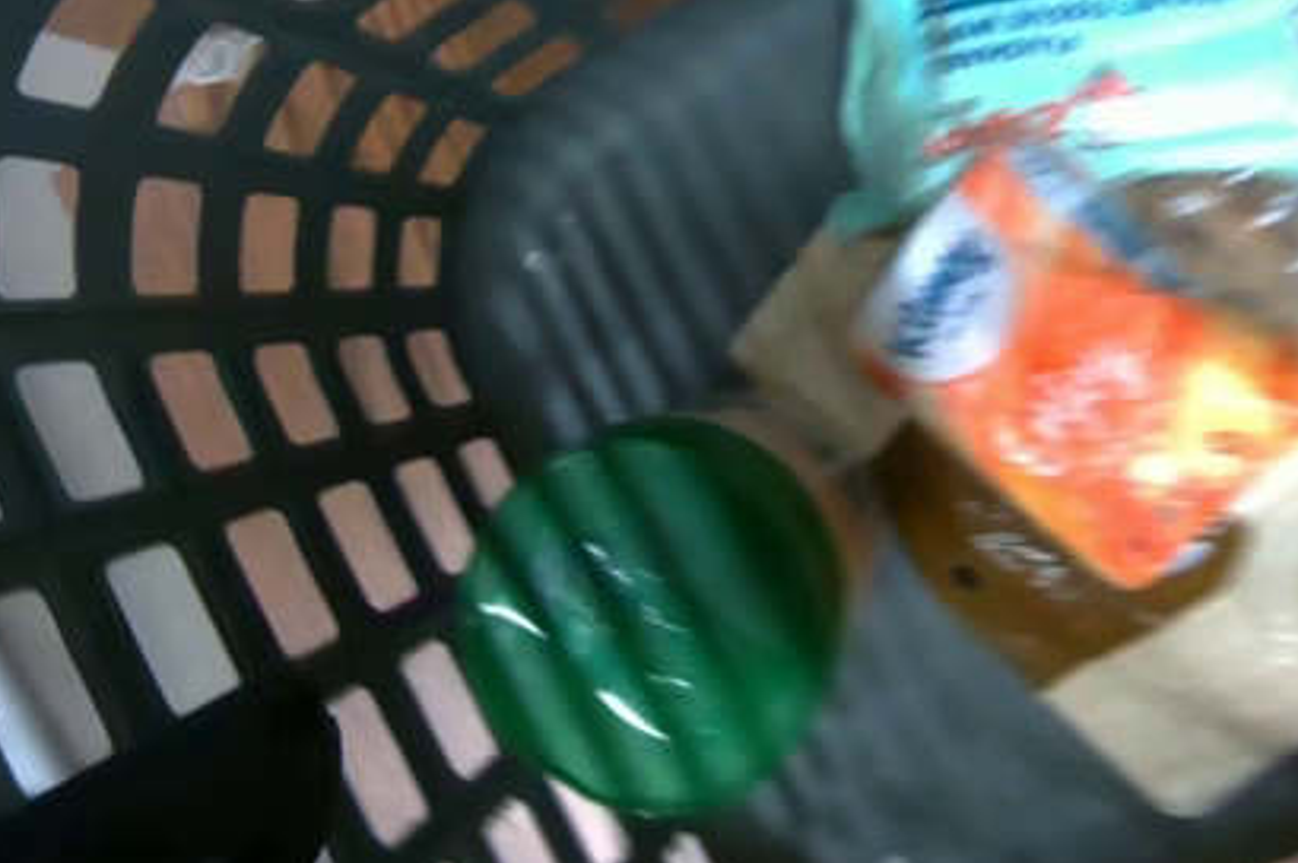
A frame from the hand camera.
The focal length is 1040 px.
When adding a border on one side to centre the grey basket at pixel column 160, row 395, which side is left without a border, left or right?
right
A graduated filter darkens the photo progressively toward its top edge. Which of the orange packet at pixel column 1099, row 395 or the green round lid gets darkened more?
the orange packet
If you stood in front of the camera looking at it, would the grey basket at pixel column 160, row 395 be on your left?
no
If a level laser beam moves downward across the image from its top, which of the orange packet at pixel column 1099, row 395 or the green round lid does it cross first?
the orange packet
Once the image is turned upside down by a half-turn rotation, is the green round lid on the left or right of the orange packet at pixel column 1099, row 395?
right
With image x growing to the right, if the target is the green round lid and the gripper is at the orange packet at pixel column 1099, row 395, is the error (target x minus gripper x) negative or positive?
negative
